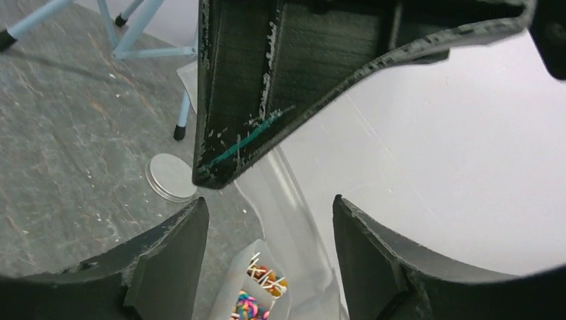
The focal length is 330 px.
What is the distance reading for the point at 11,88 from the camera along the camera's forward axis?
395mm

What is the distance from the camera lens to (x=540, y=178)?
525 mm

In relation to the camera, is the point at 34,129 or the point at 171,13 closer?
the point at 34,129

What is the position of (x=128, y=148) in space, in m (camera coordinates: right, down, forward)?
(-0.227, -0.017, 0.478)

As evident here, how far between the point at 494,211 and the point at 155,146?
0.56 meters

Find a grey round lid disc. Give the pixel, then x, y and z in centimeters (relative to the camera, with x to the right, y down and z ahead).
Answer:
(171, 177), at (-16.8, 2.7, 49.0)

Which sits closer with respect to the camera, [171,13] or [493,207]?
[493,207]

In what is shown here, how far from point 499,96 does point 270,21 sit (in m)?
0.59

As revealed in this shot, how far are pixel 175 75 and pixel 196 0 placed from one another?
0.22 meters

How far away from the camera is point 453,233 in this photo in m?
0.58

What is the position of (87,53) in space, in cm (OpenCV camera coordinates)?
(-32.6, -17.6, 54.2)

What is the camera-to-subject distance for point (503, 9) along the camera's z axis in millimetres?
101

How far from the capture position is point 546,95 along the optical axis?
52.9cm

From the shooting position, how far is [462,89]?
1.948 feet

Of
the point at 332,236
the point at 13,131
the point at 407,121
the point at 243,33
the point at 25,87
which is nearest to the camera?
the point at 243,33

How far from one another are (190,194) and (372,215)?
1.176 ft

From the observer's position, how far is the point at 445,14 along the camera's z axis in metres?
0.10

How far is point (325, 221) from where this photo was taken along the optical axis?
0.70 meters
